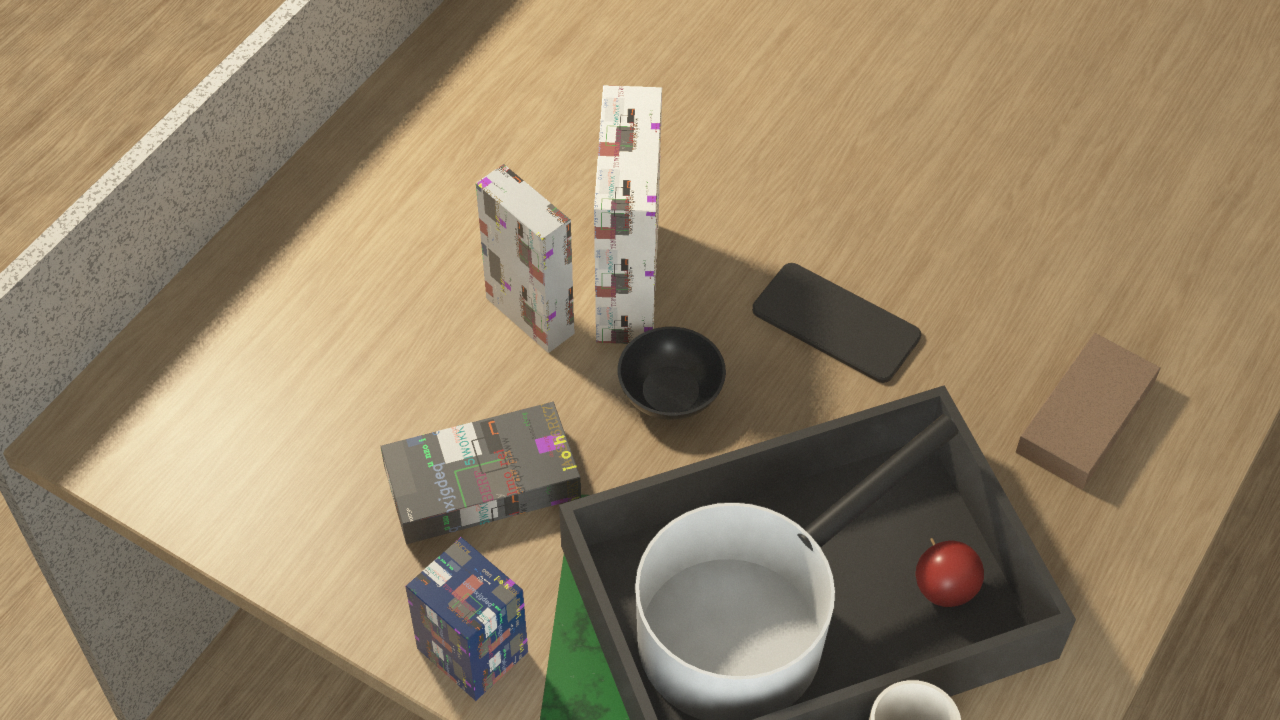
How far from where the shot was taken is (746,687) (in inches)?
61.88

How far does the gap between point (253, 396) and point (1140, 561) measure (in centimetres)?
85.7

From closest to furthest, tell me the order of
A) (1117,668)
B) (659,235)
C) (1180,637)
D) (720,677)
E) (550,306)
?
(720,677), (1117,668), (550,306), (659,235), (1180,637)

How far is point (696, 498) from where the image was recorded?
5.707 feet

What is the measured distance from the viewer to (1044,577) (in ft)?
5.385

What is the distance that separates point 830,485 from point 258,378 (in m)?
0.567

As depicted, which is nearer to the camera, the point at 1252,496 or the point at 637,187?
the point at 637,187

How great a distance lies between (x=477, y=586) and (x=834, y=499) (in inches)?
14.73

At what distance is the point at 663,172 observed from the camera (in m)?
2.005

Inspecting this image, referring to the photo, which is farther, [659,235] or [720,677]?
[659,235]

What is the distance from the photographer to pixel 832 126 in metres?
2.045

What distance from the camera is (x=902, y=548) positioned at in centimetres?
173.9

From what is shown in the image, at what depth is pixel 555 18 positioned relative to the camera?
2.136 metres

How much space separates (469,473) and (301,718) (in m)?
0.713

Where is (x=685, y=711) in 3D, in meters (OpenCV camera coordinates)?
(0.040, 0.306, 1.639)

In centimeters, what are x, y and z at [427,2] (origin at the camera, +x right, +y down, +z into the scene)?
(-23.9, -40.2, 212.0)

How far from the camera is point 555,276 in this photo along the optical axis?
1.780m
